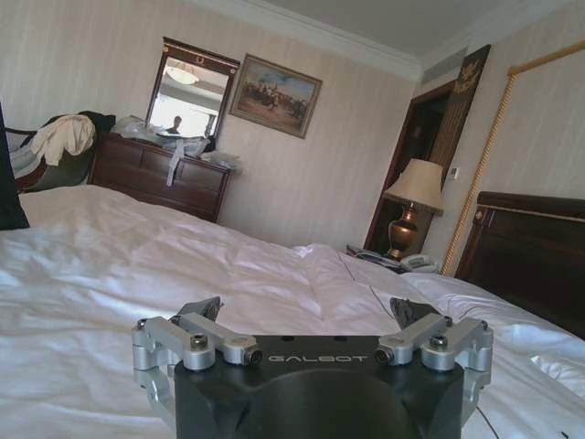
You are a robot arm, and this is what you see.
Operator: Point (117, 63): more than 6.9 m from the lens or not?
Options: No | Yes
Robot: No
Operator: Roughly how far is point (317, 140) from the white sheets at (137, 265) in the actual scene?
Options: 3.10 m | 5.20 m
Robot: 3.10 m
Operator: How far is it from point (83, 64) over to point (117, 63)?
Options: 0.31 m | 0.65 m
Robot: 0.31 m
Operator: Camera-to-white sheets at (137, 265) range?
Options: 0.63 m | 0.89 m
Robot: 0.89 m
Operator: Given point (425, 217) and point (249, 62), return the one farther from the camera.
Options: point (249, 62) | point (425, 217)
Robot: point (249, 62)
